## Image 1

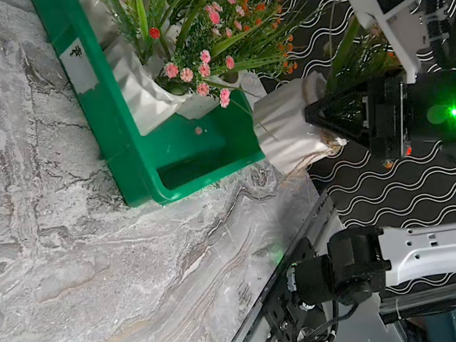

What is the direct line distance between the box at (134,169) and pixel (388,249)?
322mm.
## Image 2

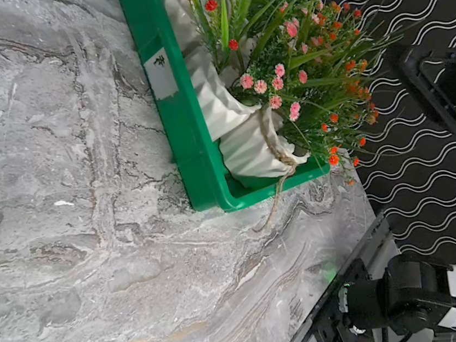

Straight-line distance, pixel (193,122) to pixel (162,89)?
59mm.
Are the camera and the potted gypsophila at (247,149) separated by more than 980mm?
No.
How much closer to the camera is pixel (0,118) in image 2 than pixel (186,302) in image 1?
107mm.
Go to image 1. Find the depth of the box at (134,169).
364mm.
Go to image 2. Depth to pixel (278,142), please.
374mm.
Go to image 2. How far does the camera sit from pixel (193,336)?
347mm.
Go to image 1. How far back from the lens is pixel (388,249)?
452mm.
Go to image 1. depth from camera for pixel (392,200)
758mm.
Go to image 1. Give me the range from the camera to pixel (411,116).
316mm.
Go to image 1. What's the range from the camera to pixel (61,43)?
383mm.
